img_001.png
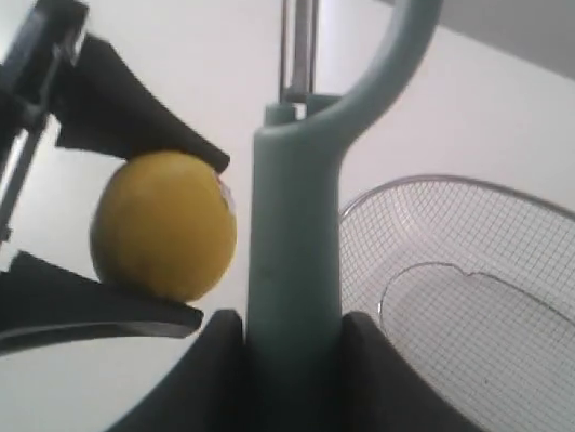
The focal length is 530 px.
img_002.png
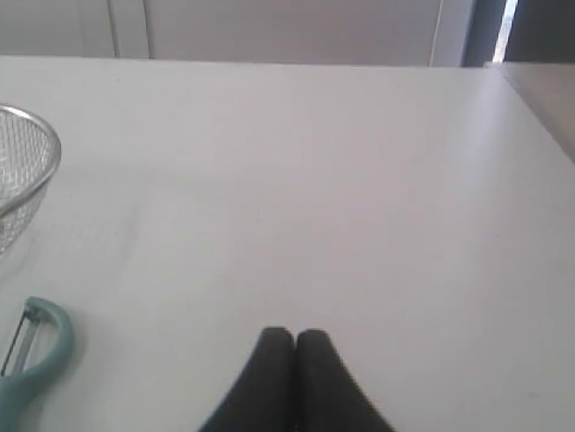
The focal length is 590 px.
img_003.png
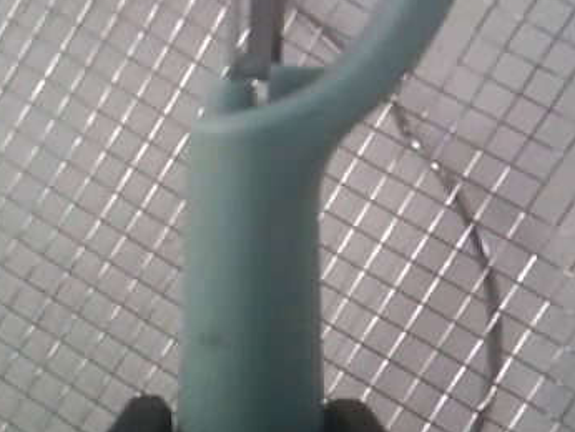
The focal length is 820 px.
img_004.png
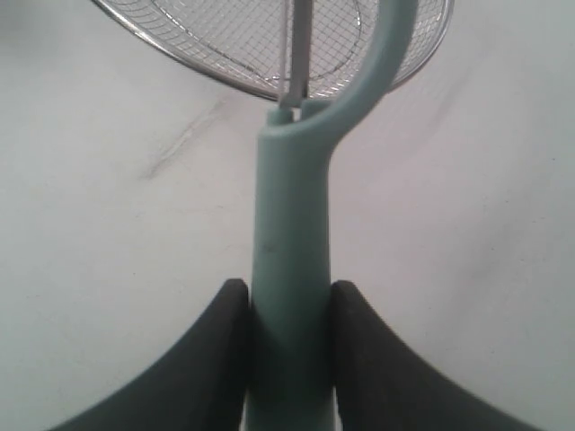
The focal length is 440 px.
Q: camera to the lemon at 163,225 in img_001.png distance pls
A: 19.3 cm
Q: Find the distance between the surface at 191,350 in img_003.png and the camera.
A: 10.2 cm
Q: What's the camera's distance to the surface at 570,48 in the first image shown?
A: 105.8 cm
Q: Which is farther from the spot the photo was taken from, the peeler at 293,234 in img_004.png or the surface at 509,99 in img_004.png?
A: the surface at 509,99 in img_004.png
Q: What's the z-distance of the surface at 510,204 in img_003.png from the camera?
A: 15.9 cm
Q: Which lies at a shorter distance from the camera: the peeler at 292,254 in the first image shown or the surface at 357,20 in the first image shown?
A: the peeler at 292,254 in the first image shown
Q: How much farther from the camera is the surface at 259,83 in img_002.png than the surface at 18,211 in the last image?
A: 37.1 cm
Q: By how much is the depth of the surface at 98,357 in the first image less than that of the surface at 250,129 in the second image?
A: 13.9 cm
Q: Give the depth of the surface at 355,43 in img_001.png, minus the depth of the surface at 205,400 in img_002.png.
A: 39.9 cm
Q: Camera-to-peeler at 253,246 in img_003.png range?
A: 10.1 cm
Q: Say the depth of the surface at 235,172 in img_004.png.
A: 31.4 cm
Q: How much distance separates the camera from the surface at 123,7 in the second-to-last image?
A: 16.9 cm
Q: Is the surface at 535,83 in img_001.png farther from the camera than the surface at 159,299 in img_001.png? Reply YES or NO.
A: YES
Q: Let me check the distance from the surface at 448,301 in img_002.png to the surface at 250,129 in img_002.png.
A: 27.4 cm
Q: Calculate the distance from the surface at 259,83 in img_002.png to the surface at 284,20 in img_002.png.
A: 51.4 cm
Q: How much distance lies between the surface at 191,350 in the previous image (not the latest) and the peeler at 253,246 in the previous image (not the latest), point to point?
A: 1.5 cm
